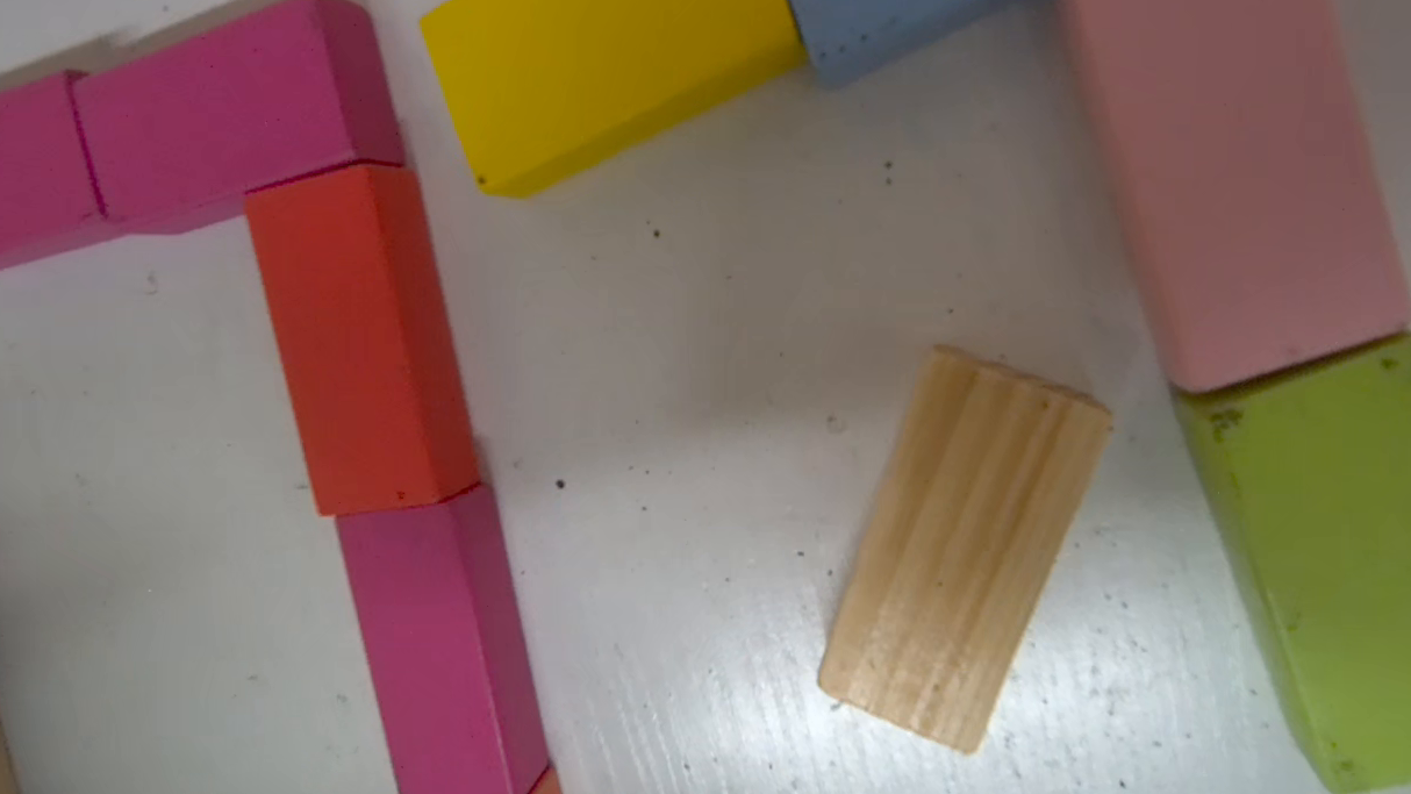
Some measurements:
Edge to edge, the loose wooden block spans 0.03 m.
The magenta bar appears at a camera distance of 0.15 m.
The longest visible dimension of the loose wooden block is 0.06 m.
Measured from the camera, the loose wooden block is 0.13 m away.
